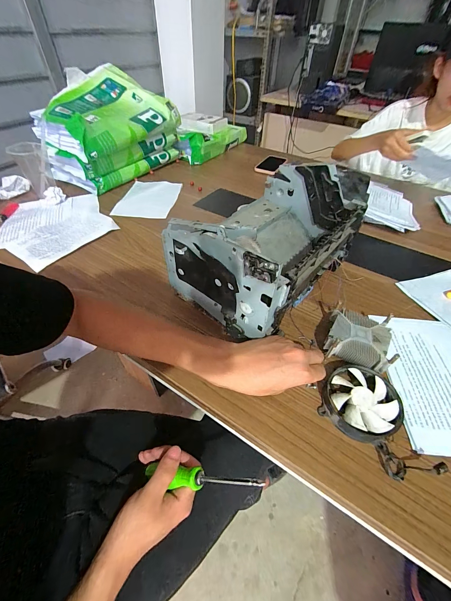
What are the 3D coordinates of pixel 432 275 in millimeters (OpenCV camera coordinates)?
(433, -52, 533)

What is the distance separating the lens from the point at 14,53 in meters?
0.951

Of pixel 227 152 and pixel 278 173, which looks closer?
pixel 278 173

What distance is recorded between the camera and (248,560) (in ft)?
2.466

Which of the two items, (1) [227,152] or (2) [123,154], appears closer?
(2) [123,154]

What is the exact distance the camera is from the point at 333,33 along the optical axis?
60.04 inches

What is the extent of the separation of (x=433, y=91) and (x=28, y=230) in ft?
4.091

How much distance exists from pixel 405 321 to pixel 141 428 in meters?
0.514

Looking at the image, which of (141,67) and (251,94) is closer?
(141,67)

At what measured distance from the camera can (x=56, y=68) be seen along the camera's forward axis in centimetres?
105.5

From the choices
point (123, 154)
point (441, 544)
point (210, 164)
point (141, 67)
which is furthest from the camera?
point (141, 67)

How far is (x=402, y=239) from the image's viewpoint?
24.52 inches

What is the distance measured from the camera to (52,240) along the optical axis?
1.815 ft

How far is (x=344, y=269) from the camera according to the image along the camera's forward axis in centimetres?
53.8

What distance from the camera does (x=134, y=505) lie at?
11.08 inches

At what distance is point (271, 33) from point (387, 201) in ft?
5.430

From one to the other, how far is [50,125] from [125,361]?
88.9 centimetres

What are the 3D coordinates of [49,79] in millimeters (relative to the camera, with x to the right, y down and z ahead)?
(-716, -901, 1037)

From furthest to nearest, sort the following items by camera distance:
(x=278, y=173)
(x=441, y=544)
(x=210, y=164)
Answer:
(x=210, y=164), (x=278, y=173), (x=441, y=544)

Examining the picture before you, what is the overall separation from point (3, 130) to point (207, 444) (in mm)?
1425

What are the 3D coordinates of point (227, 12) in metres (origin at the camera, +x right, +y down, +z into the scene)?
(0.011, -1.805, 1.600)

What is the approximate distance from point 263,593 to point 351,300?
860 millimetres

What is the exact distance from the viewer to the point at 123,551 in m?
0.273
